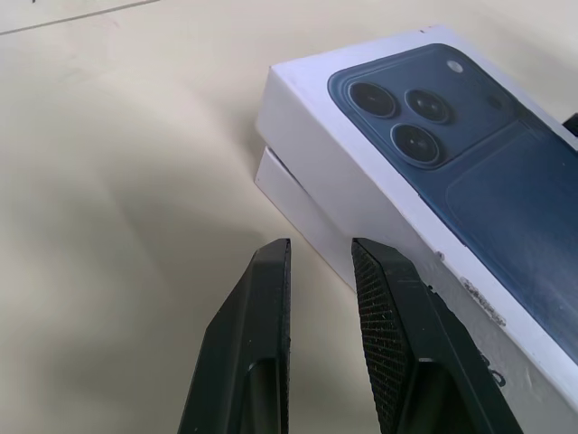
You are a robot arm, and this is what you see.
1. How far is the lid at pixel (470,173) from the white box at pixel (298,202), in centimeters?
5.4 centimeters
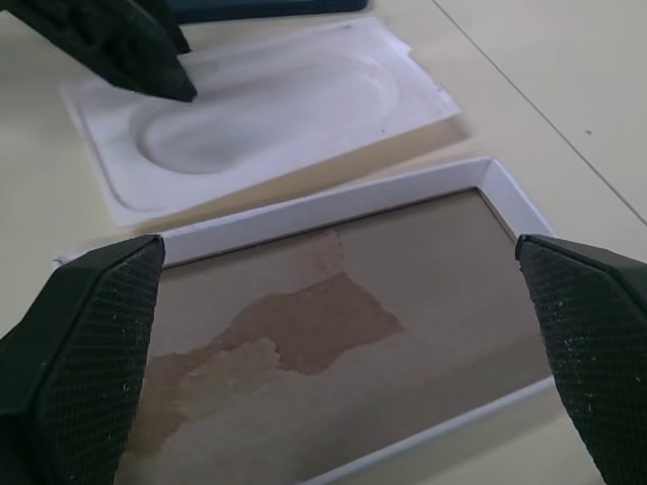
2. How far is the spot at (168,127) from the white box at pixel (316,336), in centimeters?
11.8 centimeters
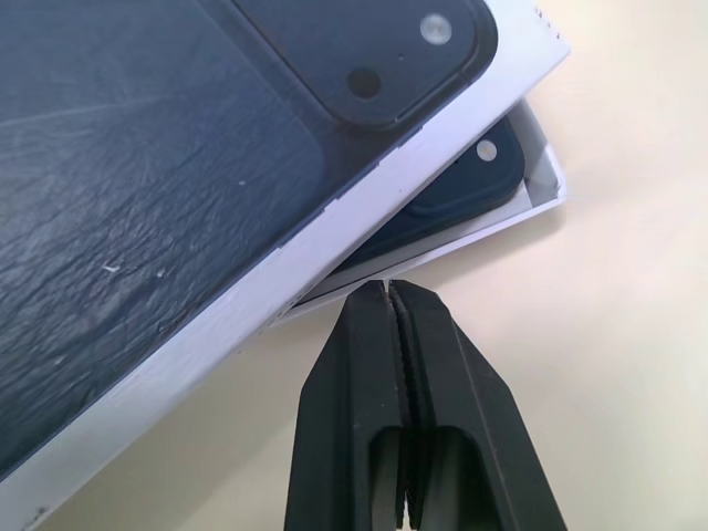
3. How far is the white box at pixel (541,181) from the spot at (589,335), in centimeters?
5.2 centimeters
